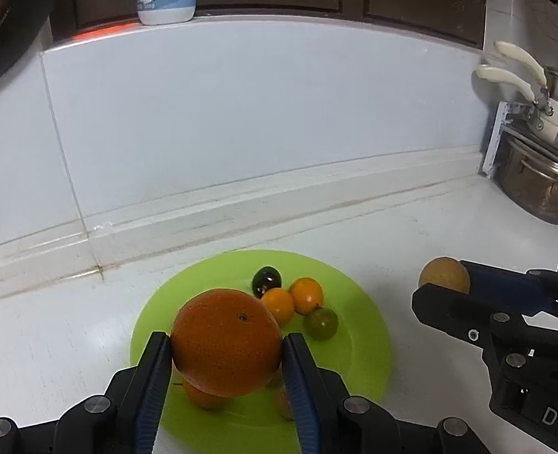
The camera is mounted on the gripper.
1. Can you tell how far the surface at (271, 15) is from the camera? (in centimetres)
34.5
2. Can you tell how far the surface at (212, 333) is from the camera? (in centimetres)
9.9
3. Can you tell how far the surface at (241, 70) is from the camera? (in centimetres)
32.0
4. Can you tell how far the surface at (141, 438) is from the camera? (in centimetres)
6.3
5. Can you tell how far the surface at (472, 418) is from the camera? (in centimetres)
22.3
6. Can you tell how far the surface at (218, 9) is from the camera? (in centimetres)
33.0
